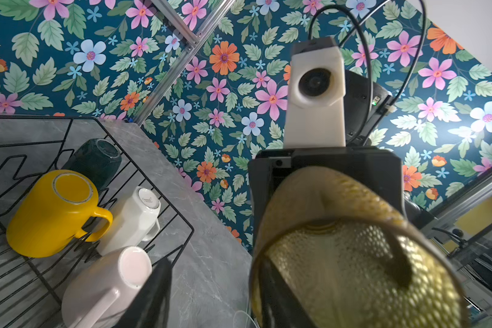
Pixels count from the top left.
**To grab the cream mug @ (x=102, y=292), do I steer left or right? Tell me briefly.**
From the hand's current position, the cream mug @ (x=102, y=292) is to the left.

**how far away is the cream mug @ (x=102, y=292) from the camera in this shot
Tell me briefly.**
The depth of the cream mug @ (x=102, y=292) is 24.5 centimetres.

**Is the dark green mug @ (x=96, y=159) right of the gripper or left of it? Tell me briefly.**
For alignment with the dark green mug @ (x=96, y=159), the direction of travel is left.

